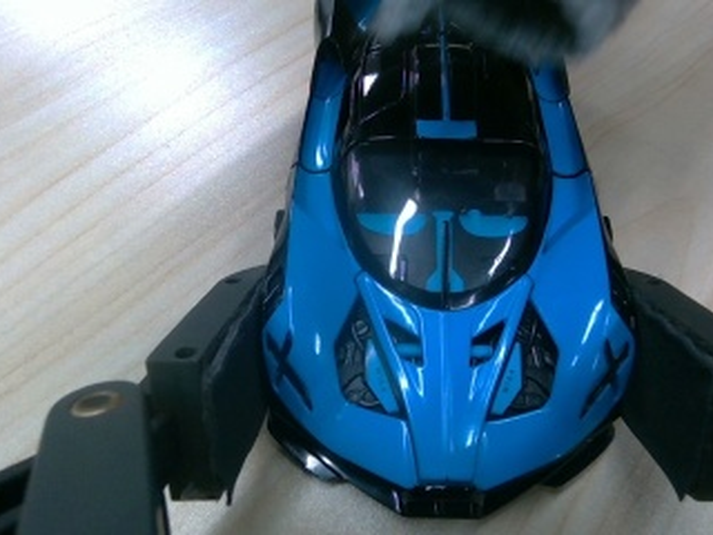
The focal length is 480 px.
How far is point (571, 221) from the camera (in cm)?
8.4
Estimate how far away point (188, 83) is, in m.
0.153
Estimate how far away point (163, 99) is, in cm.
14.9
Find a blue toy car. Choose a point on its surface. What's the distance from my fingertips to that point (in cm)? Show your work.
Where the fingertips would meet: at (431, 295), depth: about 11.2 cm
Blue toy car: at (448, 328), depth: about 7.6 cm
Forward = object depth - fingertip depth = 7.6 - 11.2 = -3.6 cm
Right of the fingertips: about -0.1 cm
Down from the fingertips: about 0.3 cm
Total distance = sqrt(forward^2 + right^2 + down^2) = sqrt((-3.6)^2 + (-0.1)^2 + 0.3^2) = 3.6 cm
